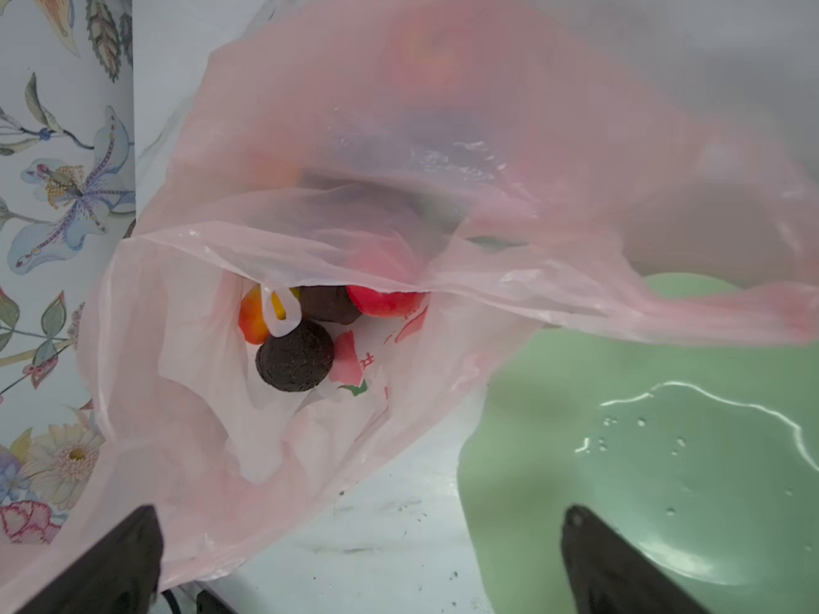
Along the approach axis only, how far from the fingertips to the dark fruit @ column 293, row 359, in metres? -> 0.212 m along the approach axis.
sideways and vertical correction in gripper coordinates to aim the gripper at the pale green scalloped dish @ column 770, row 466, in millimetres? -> It's 213 mm to the right and 80 mm down in the gripper's frame.
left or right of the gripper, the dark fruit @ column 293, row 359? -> I'm going with left.
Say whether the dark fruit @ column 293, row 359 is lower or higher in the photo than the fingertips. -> The dark fruit @ column 293, row 359 is higher in the photo.
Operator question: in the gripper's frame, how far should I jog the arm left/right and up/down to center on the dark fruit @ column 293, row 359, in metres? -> The alignment correction needed for the dark fruit @ column 293, row 359 in the end effector's frame is 0.048 m to the left and 0.103 m down.
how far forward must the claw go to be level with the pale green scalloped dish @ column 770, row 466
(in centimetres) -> The pale green scalloped dish @ column 770, row 466: 8.7 cm.
